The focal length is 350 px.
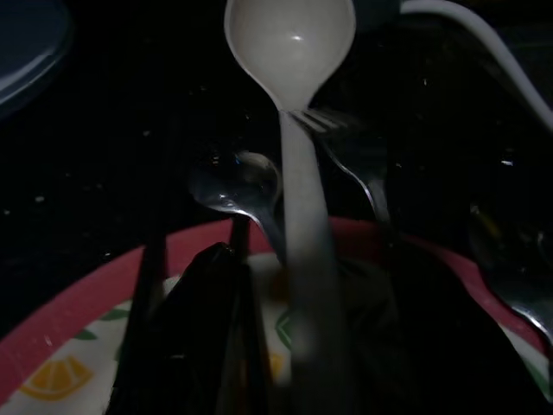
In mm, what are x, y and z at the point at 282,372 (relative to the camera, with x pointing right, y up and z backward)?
(1, -50, -105)

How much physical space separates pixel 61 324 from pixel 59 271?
3.7 centimetres

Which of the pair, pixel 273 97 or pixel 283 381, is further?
pixel 273 97

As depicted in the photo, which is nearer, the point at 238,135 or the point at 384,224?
the point at 384,224

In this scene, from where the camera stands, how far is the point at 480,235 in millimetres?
138

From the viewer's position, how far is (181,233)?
0.13m

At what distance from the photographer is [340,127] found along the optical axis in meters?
0.14

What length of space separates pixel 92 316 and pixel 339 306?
0.274 feet

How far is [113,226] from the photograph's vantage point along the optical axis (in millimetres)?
160

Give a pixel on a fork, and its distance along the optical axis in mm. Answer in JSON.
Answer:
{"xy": [345, 156], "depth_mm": 123}

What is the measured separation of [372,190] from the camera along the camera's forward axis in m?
0.13

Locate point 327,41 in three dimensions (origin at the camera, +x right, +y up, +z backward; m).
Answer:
(0.025, 0.085, -0.181)

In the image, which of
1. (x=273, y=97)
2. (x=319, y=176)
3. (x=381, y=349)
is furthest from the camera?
(x=273, y=97)

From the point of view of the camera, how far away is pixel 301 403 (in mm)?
79

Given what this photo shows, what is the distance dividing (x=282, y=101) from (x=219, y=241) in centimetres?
7.7

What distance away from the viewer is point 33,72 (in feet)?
0.77

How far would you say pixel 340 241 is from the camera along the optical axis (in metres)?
0.13

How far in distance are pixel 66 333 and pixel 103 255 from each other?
4.0 centimetres
